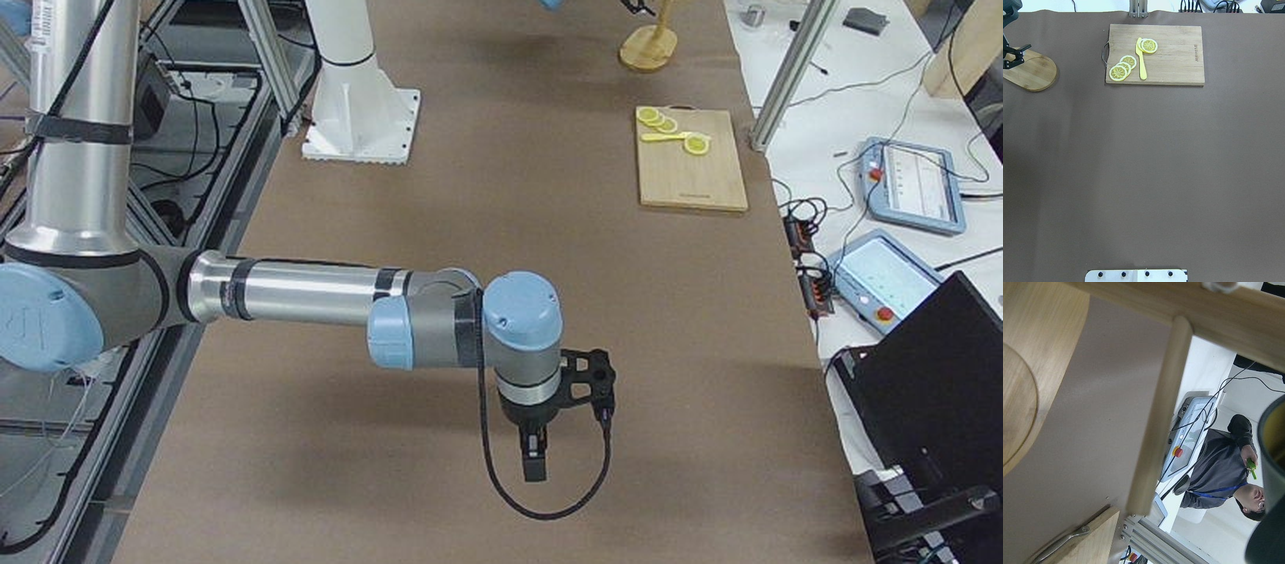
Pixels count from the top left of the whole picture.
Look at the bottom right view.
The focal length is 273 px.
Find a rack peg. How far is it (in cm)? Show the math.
Position in the image: (1158, 417)
Edge pixels: (1136, 514), (1186, 320)
Span in the image = sqrt((1186 - 1136)^2 + (514 - 320)^2) = 200 px
Actual span: about 8.5 cm
Depth = focal length * actual span / span in the image = 273 * 8.5 / 200 = 11.6 cm
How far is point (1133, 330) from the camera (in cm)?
28.8
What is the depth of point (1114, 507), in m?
0.444
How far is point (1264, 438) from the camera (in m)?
0.128
